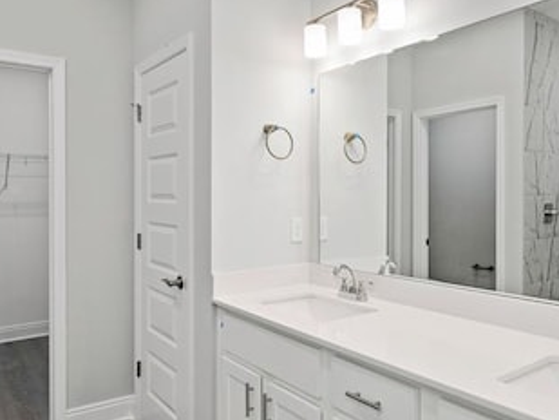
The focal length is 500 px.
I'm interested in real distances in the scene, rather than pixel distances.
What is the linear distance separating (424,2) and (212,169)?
1.11 m

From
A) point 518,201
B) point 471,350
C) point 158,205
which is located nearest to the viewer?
point 471,350

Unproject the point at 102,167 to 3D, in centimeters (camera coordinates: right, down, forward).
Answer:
(-104, -25, 291)

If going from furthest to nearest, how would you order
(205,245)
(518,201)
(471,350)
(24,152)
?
(24,152), (205,245), (518,201), (471,350)

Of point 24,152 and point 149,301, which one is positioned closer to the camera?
point 149,301

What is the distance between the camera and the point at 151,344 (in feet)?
9.15

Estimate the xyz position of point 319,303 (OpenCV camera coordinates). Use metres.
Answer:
(0.17, 0.41, 2.23)

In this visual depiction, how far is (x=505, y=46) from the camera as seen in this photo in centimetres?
176

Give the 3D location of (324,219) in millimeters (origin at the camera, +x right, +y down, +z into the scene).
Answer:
(219, 47, 2456)

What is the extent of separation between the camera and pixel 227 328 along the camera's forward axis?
2.11 metres

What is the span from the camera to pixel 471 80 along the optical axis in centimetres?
187

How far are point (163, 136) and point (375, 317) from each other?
56.1 inches

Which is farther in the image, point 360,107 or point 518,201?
point 360,107

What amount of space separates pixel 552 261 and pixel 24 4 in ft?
9.11

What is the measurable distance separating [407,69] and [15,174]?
3.87 metres

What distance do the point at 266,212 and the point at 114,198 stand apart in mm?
1088

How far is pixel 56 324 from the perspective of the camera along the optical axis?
2.76m

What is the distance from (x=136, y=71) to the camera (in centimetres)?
289

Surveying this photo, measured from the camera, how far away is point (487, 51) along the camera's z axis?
1.81 m

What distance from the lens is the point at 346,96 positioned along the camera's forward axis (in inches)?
93.5

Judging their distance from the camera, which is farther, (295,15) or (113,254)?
(113,254)

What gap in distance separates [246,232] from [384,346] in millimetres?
985

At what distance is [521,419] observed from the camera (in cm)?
104
